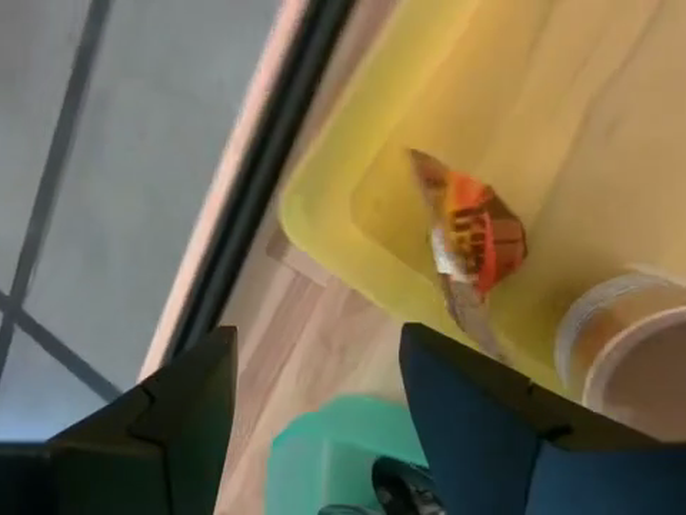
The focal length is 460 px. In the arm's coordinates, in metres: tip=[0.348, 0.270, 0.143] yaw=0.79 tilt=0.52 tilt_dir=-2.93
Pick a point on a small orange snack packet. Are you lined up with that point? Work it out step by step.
Small orange snack packet: pixel (472, 238)
Spot straight below the gripper: (420, 277)
Error right in the picture ≈ 0.030 m
Error up in the picture ≈ 0.022 m
Picture right, in the arm's axes = (cos(yaw), sin(yaw)) = (cos(0.79), sin(0.79)) = (0.704, 0.710)
Picture up, in the arm's axes = (-sin(yaw), cos(yaw)) = (-0.710, 0.704)
Move = error right × picture right + error up × picture up = 0.030 × (0.704, 0.710) + 0.022 × (-0.710, 0.704) = (0.005, 0.037) m
New position = tip + move = (0.348, 0.270) + (0.005, 0.037) = (0.353, 0.307) m
Distance to move = √(0.005² + 0.037²) = 0.037 m
Lined up (within 0.02 m)? 0.037 ≥ 0.02, so no
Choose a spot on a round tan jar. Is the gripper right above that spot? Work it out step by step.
Round tan jar: pixel (652, 344)
Spot straight below the gripper: (420, 277)
Error right in the picture ≈ 0.074 m
Error up in the picture ≈ -0.002 m
Picture right, in the arm's axes = (cos(yaw), sin(yaw)) = (cos(0.79), sin(0.79)) = (0.704, 0.710)
Picture up, in the arm's axes = (-sin(yaw), cos(yaw)) = (-0.710, 0.704)
Move = error right × picture right + error up × picture up = 0.074 × (0.704, 0.710) + (-0.002) × (-0.710, 0.704) = (0.054, 0.051) m
New position = tip + move = (0.348, 0.270) + (0.054, 0.051) = (0.402, 0.321) m
Distance to move = √(0.054² + 0.051²) = 0.074 m
Lined up (within 0.02 m)? 0.074 ≥ 0.02, so no
